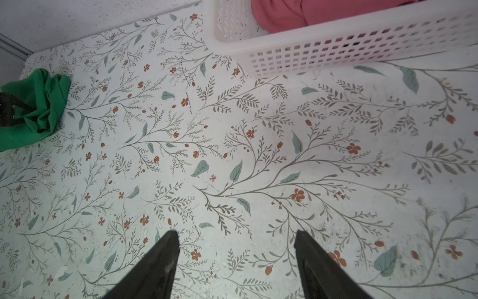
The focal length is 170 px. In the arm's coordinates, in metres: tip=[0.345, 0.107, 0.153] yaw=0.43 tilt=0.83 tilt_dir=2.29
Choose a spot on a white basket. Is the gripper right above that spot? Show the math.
White basket: pixel (430, 26)
Spot straight below the gripper: (267, 219)
Offset right in the picture ≈ 0.176 m
Offset up in the picture ≈ 0.168 m
Picture right, in the arm's axes = (cos(yaw), sin(yaw)) = (cos(0.43), sin(0.43)) = (0.909, 0.417)
Picture up, in the arm's axes = (-sin(yaw), cos(yaw)) = (-0.417, 0.909)
Move = offset right × picture right + offset up × picture up = 0.176 × (0.909, 0.417) + 0.168 × (-0.417, 0.909) = (0.090, 0.226) m
Goal = tip + move = (0.345, 0.107) + (0.090, 0.226) = (0.435, 0.333) m
Length of the move = √(0.090² + 0.226²) = 0.243 m
Lined up (within 0.02 m)? 0.243 ≥ 0.02, so no
